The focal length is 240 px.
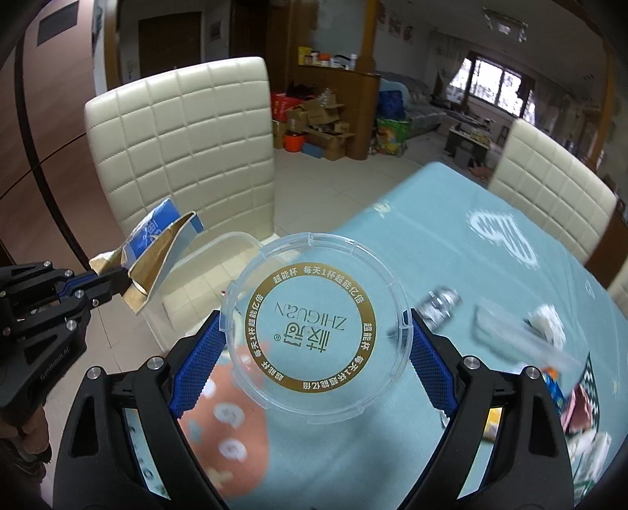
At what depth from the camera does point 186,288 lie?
568 millimetres

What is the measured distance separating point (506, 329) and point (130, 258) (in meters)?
0.36

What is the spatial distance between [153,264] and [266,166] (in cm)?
46.9

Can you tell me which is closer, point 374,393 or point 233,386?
point 374,393

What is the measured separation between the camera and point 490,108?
3502 millimetres

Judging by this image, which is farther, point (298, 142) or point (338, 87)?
point (298, 142)

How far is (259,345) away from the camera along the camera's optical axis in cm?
9.9

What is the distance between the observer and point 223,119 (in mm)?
416

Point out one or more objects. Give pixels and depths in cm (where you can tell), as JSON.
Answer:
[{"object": "clear round plastic lid", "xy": [314, 333]}, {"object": "light blue cloth", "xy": [431, 243], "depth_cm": 29.0}]

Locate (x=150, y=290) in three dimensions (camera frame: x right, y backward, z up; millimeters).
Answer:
(-107, -133, -25)

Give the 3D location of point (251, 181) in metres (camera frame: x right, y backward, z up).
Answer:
(-0.147, -0.547, 0.169)

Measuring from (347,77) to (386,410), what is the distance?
2.31 m

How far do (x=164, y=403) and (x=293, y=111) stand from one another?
235.0 centimetres

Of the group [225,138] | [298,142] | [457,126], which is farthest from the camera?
[457,126]

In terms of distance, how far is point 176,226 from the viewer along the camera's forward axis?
0.463 feet

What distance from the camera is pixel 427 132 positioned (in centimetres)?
322.1

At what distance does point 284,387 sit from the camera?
93mm

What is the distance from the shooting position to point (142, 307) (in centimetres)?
13.0
